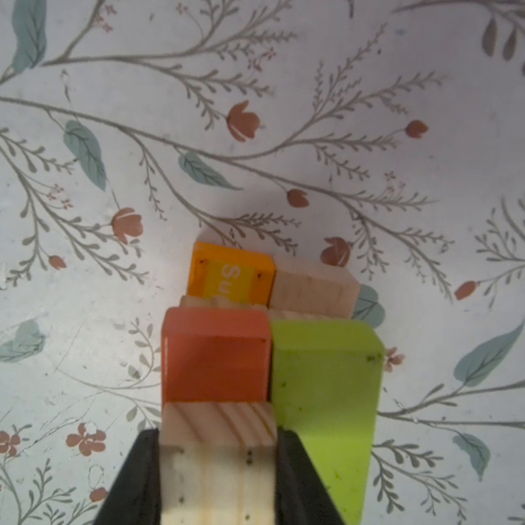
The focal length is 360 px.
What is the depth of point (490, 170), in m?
0.126
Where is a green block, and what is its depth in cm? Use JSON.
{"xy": [328, 354], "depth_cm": 9.6}
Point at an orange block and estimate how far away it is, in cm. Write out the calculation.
Location: (217, 343)
Endpoints: (161, 355), (269, 355)
Apparent span = 269 - 161 = 108 px
Real span ≈ 2.9 cm
Distance = focal length · real span / apparent span = 360 · 2.9 / 108 = 9.7 cm
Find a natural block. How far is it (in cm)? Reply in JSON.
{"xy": [217, 439], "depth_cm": 8.5}
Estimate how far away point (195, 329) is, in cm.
9.7
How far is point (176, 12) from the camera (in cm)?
11.4
